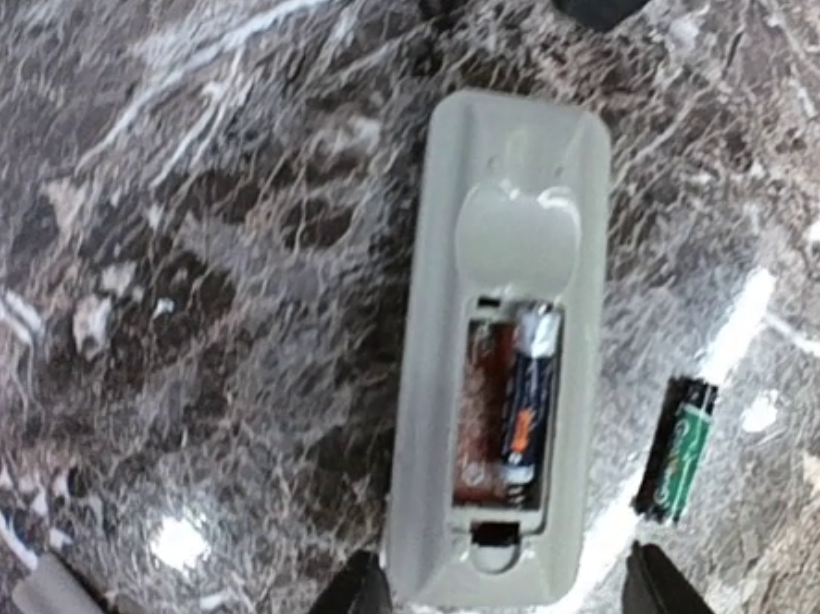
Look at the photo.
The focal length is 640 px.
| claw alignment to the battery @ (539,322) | Right by 8 millimetres, up by 12 millimetres |
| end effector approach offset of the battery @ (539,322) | 61 millimetres |
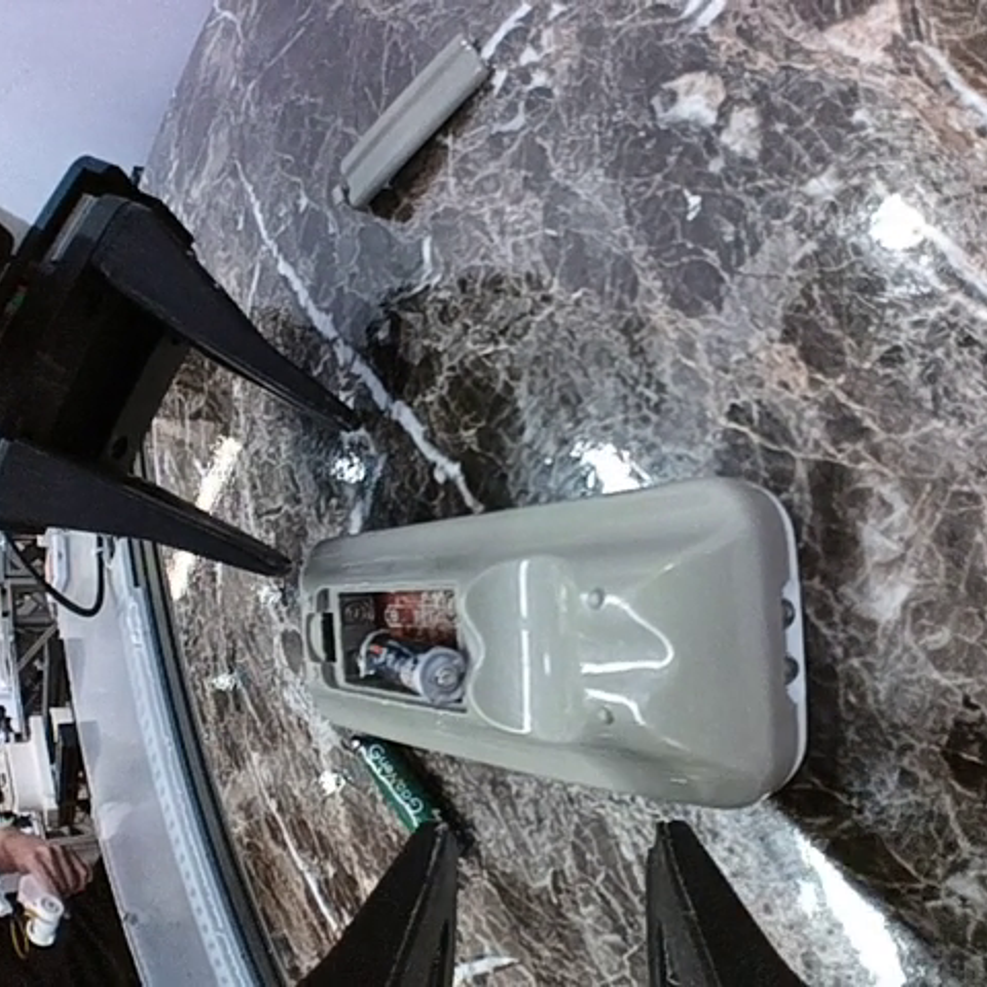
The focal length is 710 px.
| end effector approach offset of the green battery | 59 millimetres |
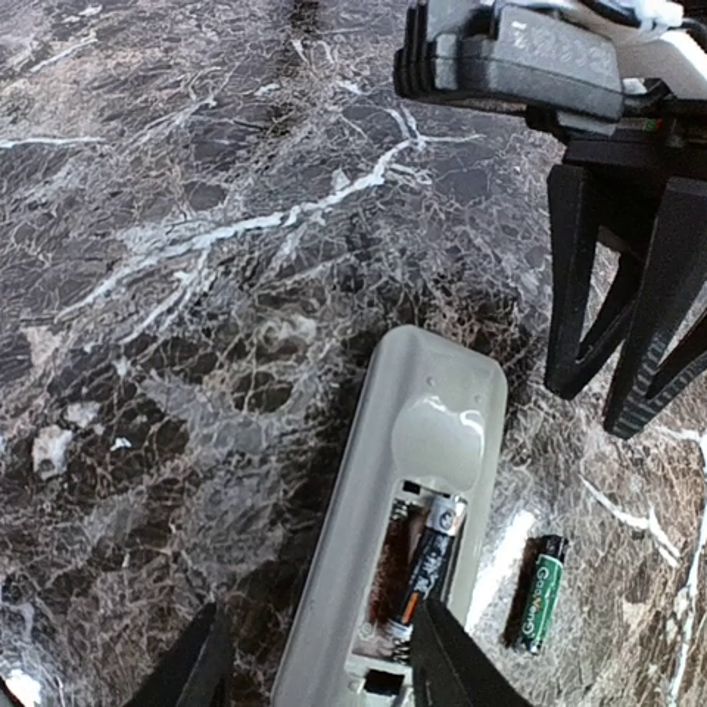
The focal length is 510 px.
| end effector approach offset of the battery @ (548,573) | 44 millimetres |
